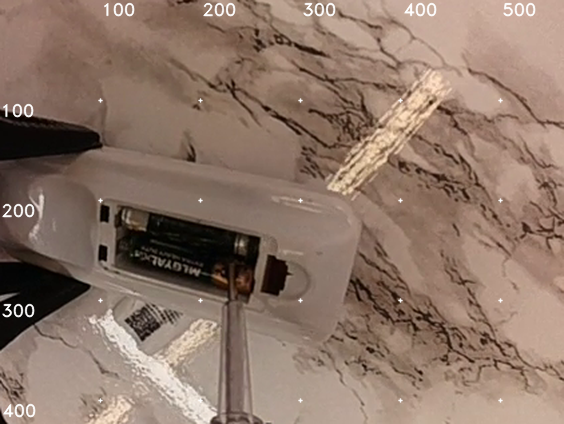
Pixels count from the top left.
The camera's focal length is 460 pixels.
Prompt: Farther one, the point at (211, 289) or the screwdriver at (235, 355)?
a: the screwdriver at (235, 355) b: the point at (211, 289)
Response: b

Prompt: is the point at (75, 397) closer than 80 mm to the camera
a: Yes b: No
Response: b

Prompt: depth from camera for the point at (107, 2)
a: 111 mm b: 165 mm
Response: b

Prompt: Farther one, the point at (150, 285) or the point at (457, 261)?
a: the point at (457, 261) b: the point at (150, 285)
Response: a

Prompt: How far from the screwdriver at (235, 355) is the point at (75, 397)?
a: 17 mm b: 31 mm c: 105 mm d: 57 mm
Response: c

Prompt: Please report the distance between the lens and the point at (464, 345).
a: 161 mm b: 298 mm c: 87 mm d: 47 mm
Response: a

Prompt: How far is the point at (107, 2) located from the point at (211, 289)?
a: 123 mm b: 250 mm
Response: a

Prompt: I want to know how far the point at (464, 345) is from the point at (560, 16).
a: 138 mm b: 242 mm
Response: a

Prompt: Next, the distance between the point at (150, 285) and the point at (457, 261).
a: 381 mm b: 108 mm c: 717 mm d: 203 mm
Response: b

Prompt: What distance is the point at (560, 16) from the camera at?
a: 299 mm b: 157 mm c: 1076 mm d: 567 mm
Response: b

